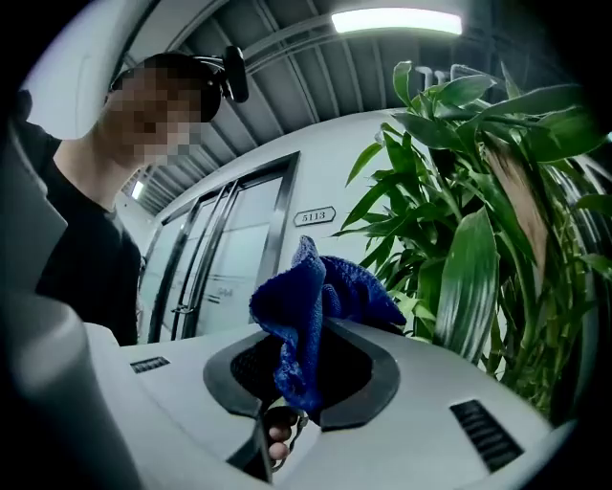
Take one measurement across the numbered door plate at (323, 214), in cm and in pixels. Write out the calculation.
True span: about 26.0 cm
Opposite edges: (293, 220), (335, 213)
Apparent span = sqrt((335 - 293)^2 + (220 - 213)^2) = 43 px
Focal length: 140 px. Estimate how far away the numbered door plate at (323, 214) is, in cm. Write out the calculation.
Distance from the camera = focal length * true span / apparent span = 140 * 26.0 / 43 = 84.7 cm
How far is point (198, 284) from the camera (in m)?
1.076
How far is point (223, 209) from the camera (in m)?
1.387
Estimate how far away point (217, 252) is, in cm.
121.8
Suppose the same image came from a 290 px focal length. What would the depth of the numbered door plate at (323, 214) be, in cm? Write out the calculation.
Distance from the camera = focal length * true span / apparent span = 290 * 26.0 / 43 = 175.3 cm
